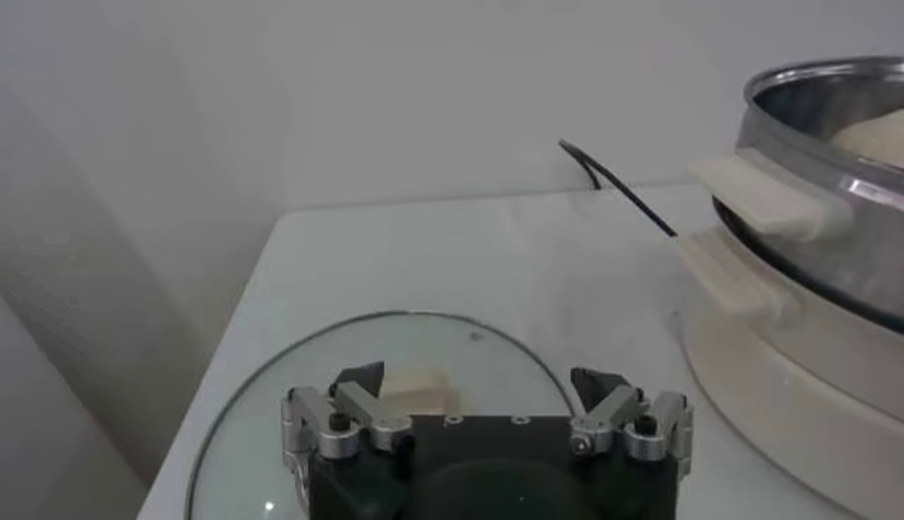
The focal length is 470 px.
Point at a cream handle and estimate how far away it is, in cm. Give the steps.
Position in the image: (793, 209)
Edges: (703, 161), (836, 235)
Size in the image = √((836 − 703)² + (235 − 161)²) = 152 px
Physical size ≈ 8.2 cm
Depth = focal length × physical size / size in the image = 470 × 8.2 / 152 = 25.4 cm
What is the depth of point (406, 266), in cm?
52.9
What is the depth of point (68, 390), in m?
0.585
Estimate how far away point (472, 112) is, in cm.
59.2
